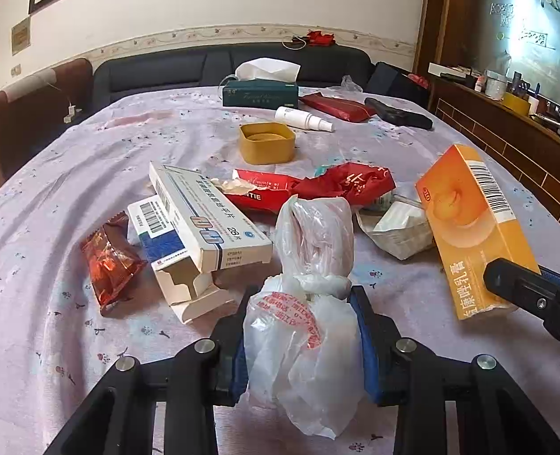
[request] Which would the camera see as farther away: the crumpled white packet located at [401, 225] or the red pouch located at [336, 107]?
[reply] red pouch
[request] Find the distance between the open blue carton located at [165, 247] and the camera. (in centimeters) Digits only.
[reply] 15.4
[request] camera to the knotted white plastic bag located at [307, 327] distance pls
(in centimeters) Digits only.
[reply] 7.6
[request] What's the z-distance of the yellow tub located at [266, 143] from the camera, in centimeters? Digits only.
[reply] 30.6
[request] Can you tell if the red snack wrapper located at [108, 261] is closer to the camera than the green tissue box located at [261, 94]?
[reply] yes
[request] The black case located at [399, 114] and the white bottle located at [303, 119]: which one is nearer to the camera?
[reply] white bottle
